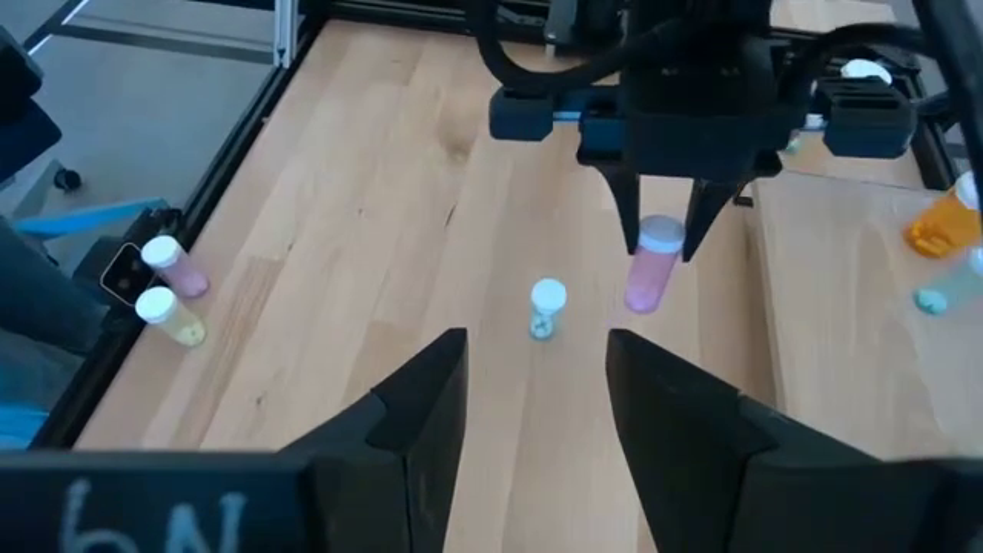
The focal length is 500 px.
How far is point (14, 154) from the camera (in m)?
0.991
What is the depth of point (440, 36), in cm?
63.9
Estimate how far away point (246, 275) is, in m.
0.452
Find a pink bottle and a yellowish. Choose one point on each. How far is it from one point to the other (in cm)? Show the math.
Pink bottle: pixel (653, 274), depth ~ 28.8 cm
Yellowish: pixel (166, 315), depth ~ 36.6 cm
Gap across the image ~ 33.8 cm
Depth gap = 36.6 - 28.8 = 7.8 cm
Straight-line distance = sqrt(gap across the image**2 + depth gap**2) = sqrt(33.8**2 + 7.8**2) = 34.7 cm
